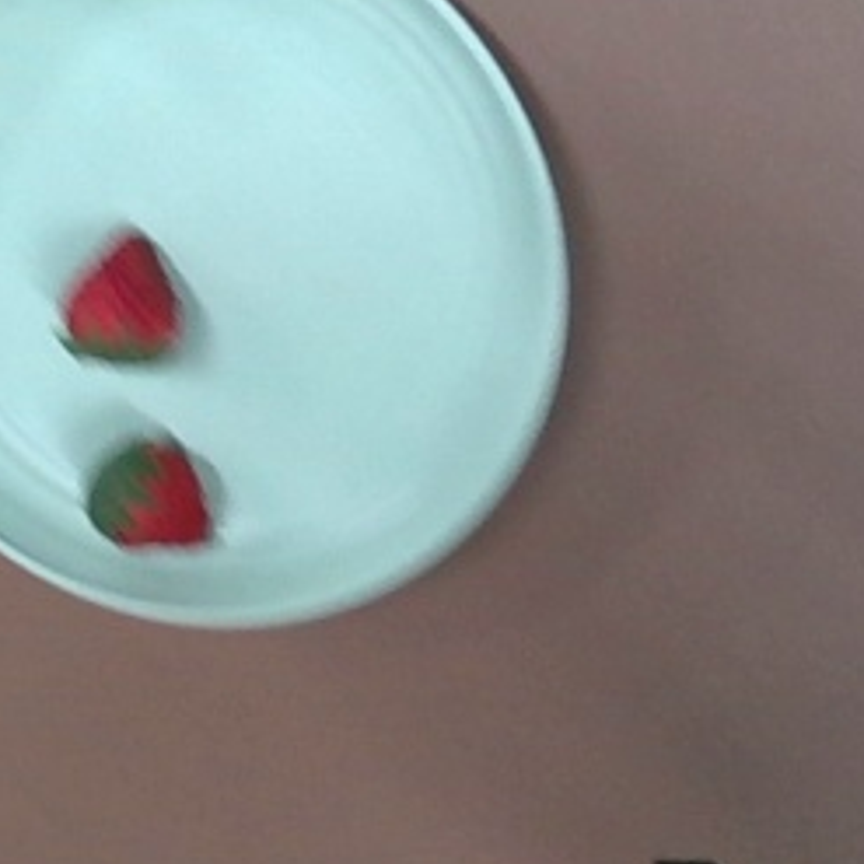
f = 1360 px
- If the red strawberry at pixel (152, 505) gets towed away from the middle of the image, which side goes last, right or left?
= right
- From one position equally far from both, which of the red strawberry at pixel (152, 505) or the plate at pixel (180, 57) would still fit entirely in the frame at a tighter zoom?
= the red strawberry
